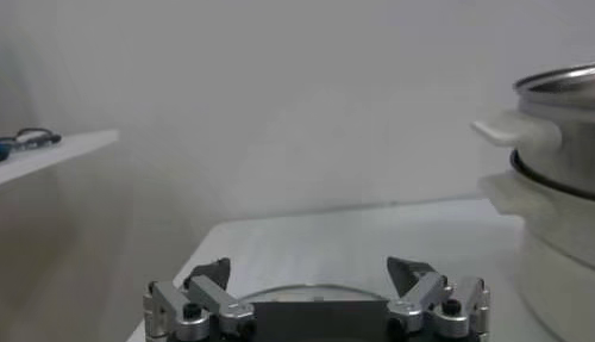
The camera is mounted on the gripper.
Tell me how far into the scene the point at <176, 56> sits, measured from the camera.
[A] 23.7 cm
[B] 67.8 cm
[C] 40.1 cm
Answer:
B
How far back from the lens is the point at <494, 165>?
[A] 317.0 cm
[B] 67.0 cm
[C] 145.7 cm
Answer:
B
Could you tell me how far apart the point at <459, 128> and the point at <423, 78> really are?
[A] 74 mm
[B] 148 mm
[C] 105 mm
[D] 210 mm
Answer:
C
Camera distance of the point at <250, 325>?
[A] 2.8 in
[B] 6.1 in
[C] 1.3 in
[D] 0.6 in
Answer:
B
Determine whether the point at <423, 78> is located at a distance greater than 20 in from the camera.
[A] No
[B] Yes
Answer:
B
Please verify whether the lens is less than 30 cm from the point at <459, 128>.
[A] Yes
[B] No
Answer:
B
